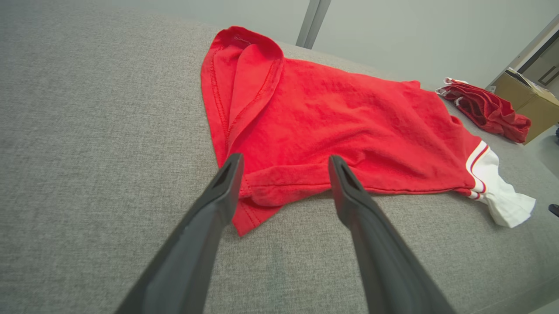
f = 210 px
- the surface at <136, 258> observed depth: 12.0 cm
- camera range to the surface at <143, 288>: 5.2 cm
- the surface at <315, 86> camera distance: 23.5 cm
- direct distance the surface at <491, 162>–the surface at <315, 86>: 26.5 cm
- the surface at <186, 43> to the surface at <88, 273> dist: 26.4 cm
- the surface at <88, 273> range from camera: 10.9 cm
